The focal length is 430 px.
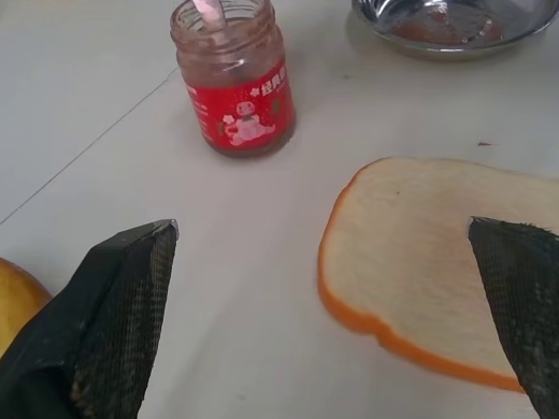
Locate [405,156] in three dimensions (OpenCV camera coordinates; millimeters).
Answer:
(71, -30, 237)

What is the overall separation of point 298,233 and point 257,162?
57mm

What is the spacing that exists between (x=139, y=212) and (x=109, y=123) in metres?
0.09

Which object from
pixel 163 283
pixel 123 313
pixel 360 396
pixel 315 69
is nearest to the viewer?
pixel 123 313

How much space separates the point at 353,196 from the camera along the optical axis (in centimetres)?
20.9

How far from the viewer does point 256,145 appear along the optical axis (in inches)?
9.59

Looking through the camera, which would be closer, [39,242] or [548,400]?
[548,400]

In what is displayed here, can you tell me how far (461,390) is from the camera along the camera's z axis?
6.34 inches

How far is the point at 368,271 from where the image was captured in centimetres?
18.7

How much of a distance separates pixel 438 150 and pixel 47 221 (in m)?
0.23

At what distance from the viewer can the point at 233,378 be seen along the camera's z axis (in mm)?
176

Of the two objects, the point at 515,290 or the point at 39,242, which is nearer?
the point at 515,290

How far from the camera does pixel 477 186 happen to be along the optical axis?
20.7cm

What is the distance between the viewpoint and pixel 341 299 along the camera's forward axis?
0.586 ft

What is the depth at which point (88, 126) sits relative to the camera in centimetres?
29.5

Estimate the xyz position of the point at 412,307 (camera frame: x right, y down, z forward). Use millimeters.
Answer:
(54, 40, 174)

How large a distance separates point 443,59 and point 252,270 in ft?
0.64
